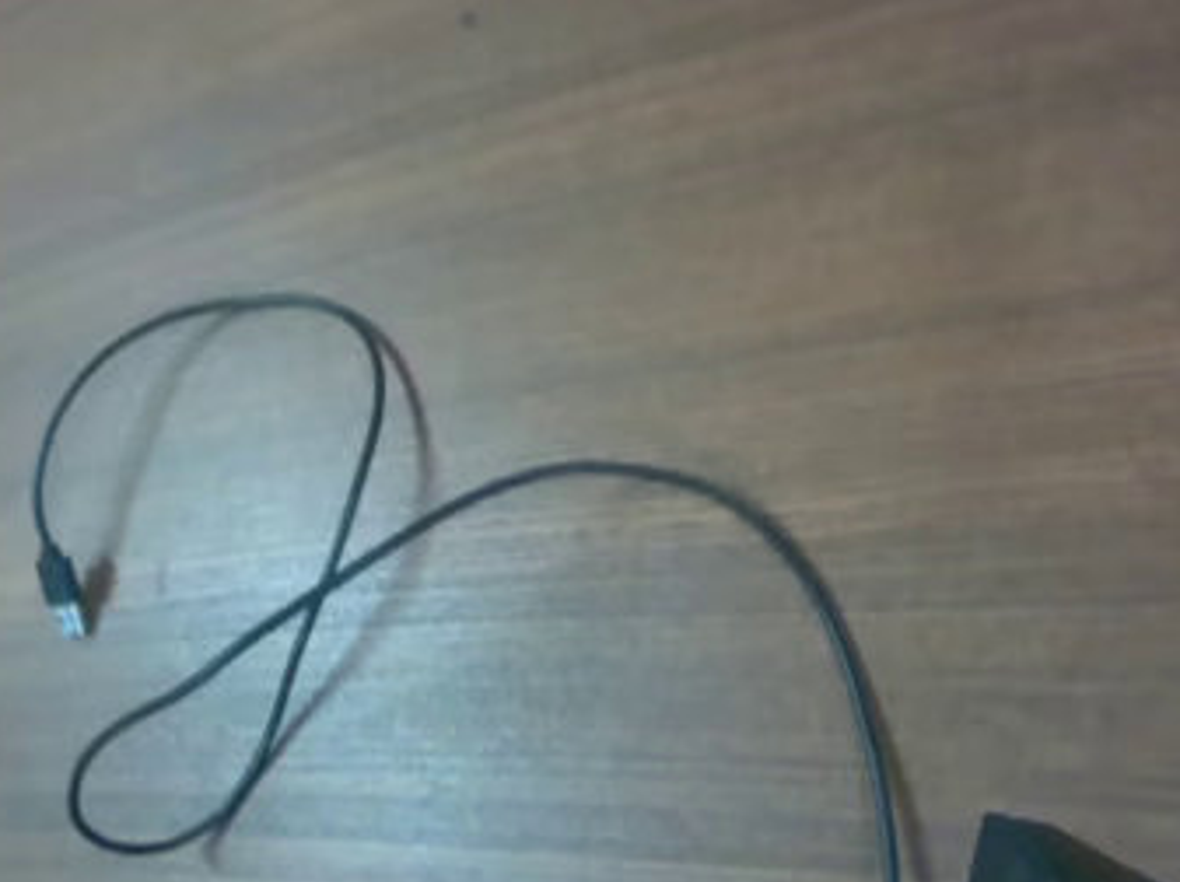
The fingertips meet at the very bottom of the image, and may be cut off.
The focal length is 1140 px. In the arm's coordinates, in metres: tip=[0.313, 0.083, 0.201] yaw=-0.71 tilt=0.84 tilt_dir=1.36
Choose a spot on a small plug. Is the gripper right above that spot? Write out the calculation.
Small plug: at (54, 568)
Going straight down, the gripper lands at: (861, 820)
Gap right in the picture ≈ -0.284 m
Gap up in the picture ≈ 0.085 m
Picture right, in the arm's axes = (cos(yaw), sin(yaw)) = (cos(-0.71), sin(-0.71)) = (0.758, -0.652)
Picture up, in the arm's axes = (-sin(yaw), cos(yaw)) = (0.652, 0.758)
Move = gap right × picture right + gap up × picture up = -0.284 × (0.758, -0.652) + 0.085 × (0.652, 0.758) = (-0.160, 0.250) m
New position = tip + move = (0.313, 0.083) + (-0.160, 0.250) = (0.153, 0.333) m
Length of the move = √((-0.160)² + 0.250²) = 0.297 m
Lined up (within 0.02 m)? 0.297 ≥ 0.02, so no
